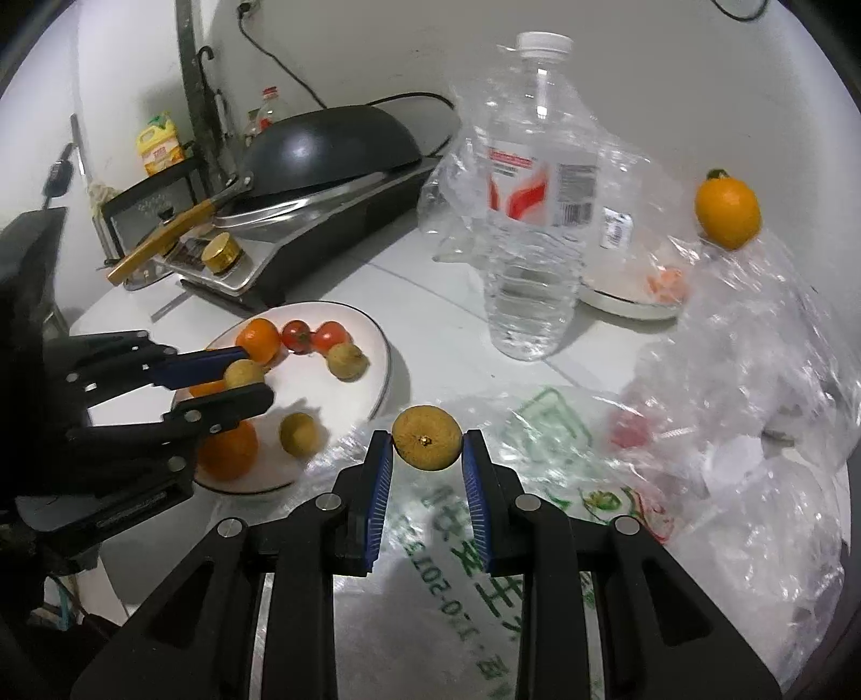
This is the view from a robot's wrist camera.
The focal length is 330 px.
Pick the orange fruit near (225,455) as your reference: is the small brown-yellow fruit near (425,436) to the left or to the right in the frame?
right
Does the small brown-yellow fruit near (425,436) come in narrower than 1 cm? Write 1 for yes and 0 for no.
0
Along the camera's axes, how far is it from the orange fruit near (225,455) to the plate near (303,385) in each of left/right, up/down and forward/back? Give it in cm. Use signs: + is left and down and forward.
-2.5, -3.6, 7.5
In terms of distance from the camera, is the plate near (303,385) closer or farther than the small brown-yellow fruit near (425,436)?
farther
